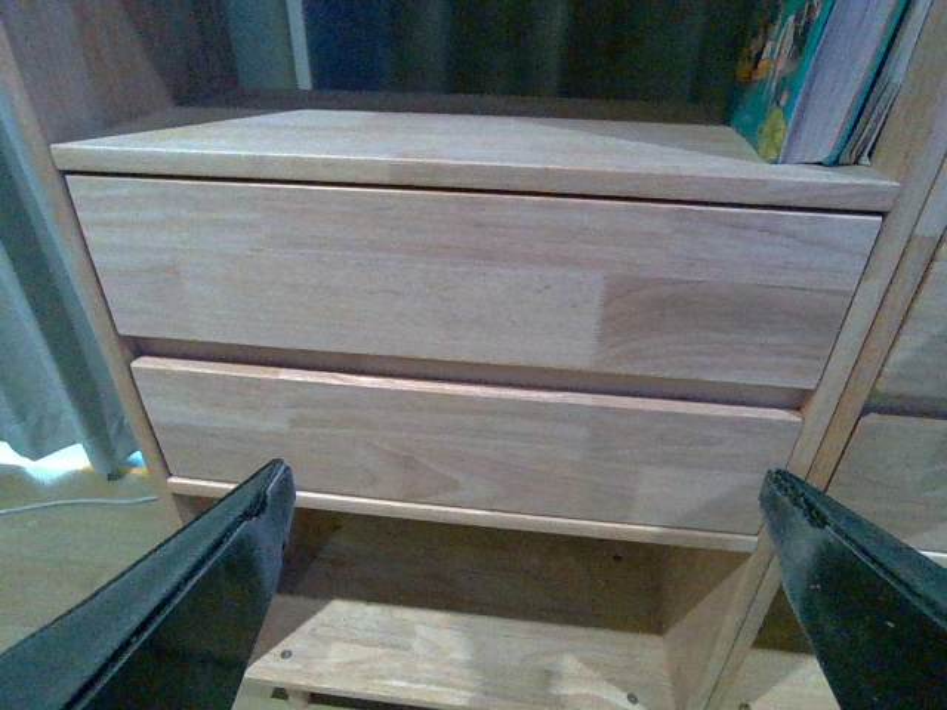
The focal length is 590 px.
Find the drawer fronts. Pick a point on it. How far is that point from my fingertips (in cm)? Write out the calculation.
Where the fingertips would meet: at (524, 487), depth ≈ 10.2 cm
Drawer fronts: at (474, 283), depth ≈ 41.7 cm
Forward = object depth − fingertip depth = 41.7 − 10.2 = 31.5 cm
Right of the fingertips ≈ -0.8 cm
Down from the fingertips ≈ -7.8 cm
Distance = √(forward² + right² + down²) = √(31.5² + (-0.8)² + (-7.8)²) = 32.5 cm
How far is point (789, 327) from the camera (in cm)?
40.8
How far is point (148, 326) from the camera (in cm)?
48.0
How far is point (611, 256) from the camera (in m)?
0.394
